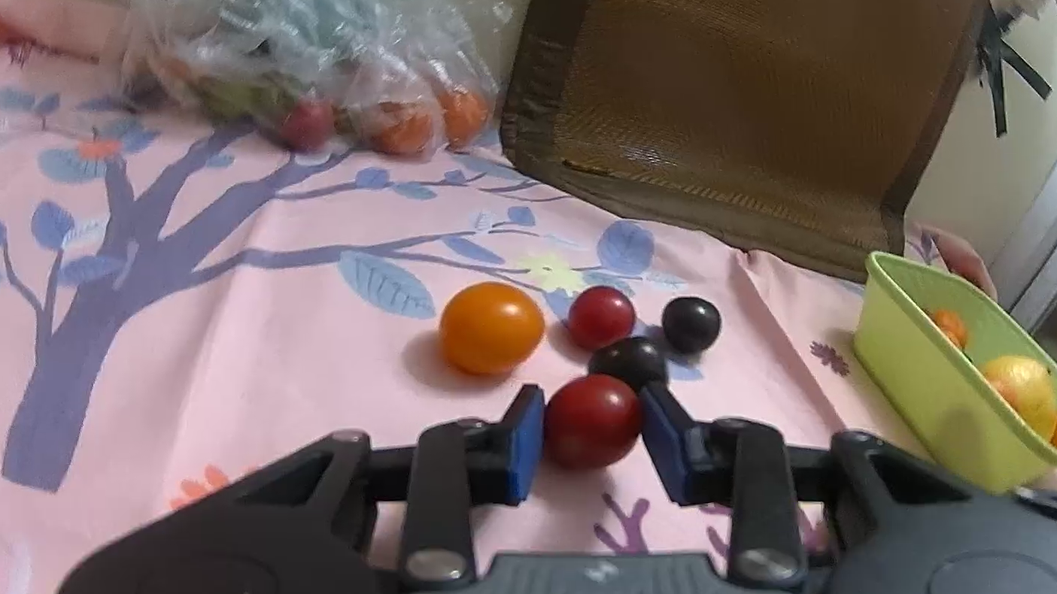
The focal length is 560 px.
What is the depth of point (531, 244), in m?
0.267
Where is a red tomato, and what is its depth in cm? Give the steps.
Position in the image: (591, 421)
Opposite edges: (593, 374), (593, 470)
Size in the image = 470 − 374 = 96 px
Real size ≈ 2.7 cm
Depth = focal length × real size ÷ size in the image = 560 × 2.7 ÷ 96 = 15.8 cm
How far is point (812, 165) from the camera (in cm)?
43.8
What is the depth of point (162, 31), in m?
0.193
